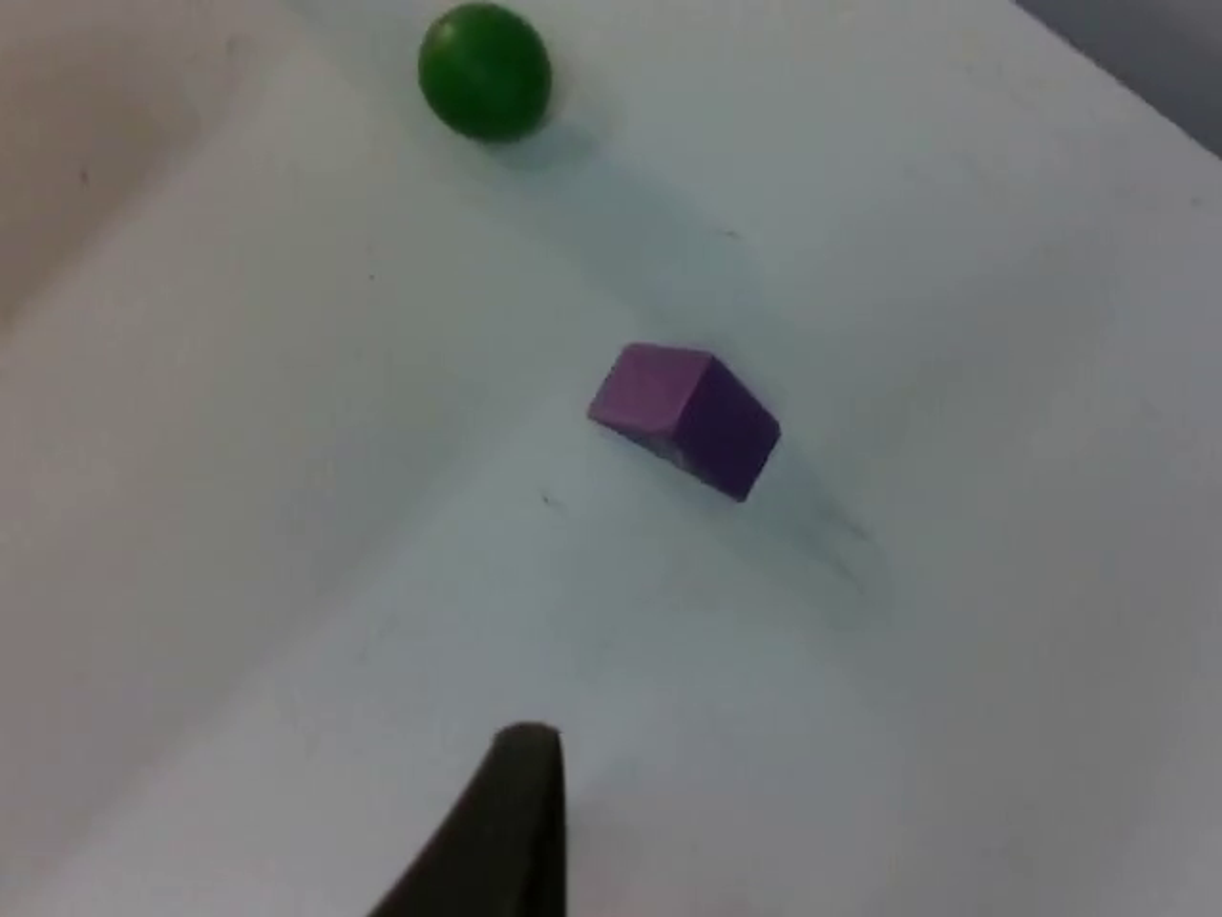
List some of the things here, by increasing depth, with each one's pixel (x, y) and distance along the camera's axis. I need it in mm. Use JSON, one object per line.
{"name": "purple block", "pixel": [680, 405], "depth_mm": 356}
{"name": "green ball", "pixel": [484, 69], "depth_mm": 381}

